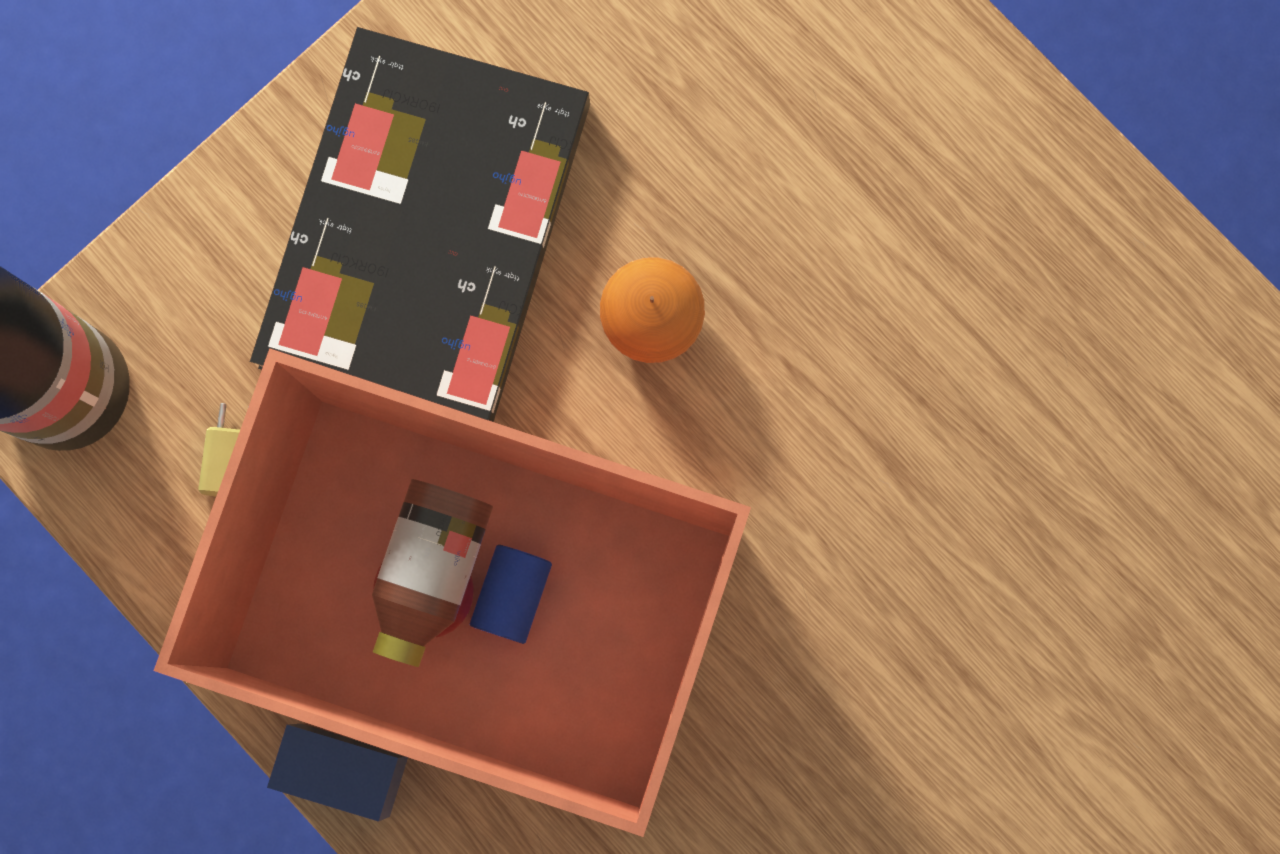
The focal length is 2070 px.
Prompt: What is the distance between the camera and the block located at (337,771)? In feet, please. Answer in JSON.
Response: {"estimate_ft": 4.3}

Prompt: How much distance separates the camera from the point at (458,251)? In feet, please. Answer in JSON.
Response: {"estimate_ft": 4.5}

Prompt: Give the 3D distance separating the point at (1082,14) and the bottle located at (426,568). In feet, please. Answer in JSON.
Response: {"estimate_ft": 4.2}

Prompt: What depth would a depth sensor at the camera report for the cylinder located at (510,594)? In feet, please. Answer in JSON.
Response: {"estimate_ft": 4.4}

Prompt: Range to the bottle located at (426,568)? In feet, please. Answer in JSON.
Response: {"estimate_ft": 4.1}

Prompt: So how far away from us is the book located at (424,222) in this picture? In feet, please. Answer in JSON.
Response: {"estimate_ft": 4.5}

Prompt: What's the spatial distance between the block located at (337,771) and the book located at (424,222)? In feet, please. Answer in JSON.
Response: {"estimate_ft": 1.2}

